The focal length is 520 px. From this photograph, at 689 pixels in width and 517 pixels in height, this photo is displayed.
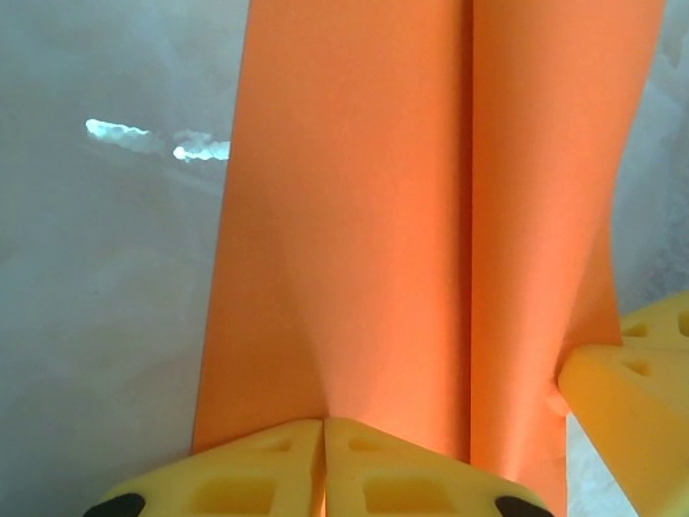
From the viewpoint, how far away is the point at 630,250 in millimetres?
139

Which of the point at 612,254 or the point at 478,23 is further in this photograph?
the point at 612,254

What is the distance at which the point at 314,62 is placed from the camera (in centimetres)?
6.9

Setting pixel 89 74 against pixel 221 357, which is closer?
pixel 89 74

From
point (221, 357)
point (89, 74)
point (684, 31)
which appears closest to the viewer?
point (89, 74)

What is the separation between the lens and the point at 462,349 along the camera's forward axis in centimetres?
10.8

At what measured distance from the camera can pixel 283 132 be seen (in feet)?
0.23

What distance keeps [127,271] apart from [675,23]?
0.13 meters

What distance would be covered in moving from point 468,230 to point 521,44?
34mm

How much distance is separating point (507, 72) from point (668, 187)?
0.275 feet

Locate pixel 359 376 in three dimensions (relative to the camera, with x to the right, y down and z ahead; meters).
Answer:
(0.002, 0.021, 0.093)

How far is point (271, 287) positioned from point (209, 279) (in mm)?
10

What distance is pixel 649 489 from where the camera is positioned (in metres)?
0.10

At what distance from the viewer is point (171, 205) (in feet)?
0.21

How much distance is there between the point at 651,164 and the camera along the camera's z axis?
5.17 inches

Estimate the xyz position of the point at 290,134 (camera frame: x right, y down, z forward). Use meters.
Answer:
(-0.007, -0.017, 0.070)

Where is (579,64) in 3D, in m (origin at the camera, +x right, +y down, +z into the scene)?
(0.036, -0.030, 0.081)

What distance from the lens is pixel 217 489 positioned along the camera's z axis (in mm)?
71

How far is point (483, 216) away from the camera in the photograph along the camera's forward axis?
0.311 feet

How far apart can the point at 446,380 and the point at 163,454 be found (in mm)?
58

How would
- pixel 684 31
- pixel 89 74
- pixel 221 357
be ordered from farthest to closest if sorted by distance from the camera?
1. pixel 684 31
2. pixel 221 357
3. pixel 89 74

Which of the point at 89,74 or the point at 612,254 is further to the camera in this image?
the point at 612,254
